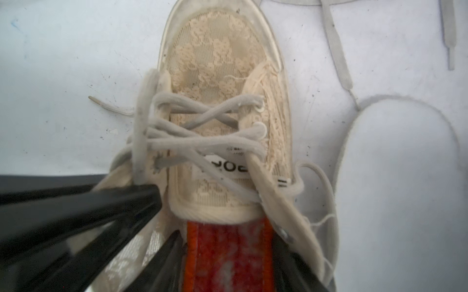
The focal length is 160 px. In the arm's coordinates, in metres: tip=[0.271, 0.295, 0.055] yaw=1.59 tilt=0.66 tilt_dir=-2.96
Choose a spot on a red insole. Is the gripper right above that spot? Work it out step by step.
Red insole: at (228, 258)
Spot straight below the gripper: (228, 238)
Gap right in the image ≈ 0.000 m
Gap up in the image ≈ -0.010 m
Image right, in the arm's axes = (cos(yaw), sin(yaw)) = (cos(1.59), sin(1.59)) = (-0.019, 1.000)
Image up, in the arm's axes = (-sin(yaw), cos(yaw)) = (-1.000, -0.019)
Move = gap right × image right + gap up × image up = 0.000 × (-0.019, 1.000) + (-0.010) × (-1.000, -0.019) = (0.010, 0.000) m
Goal = tip + move = (0.271, 0.295) + (0.010, 0.000) = (0.281, 0.295) m
Distance to move = √(0.010² + 0.000²) = 0.010 m
Lined up (within 0.02 m)? 0.010 < 0.02, so yes
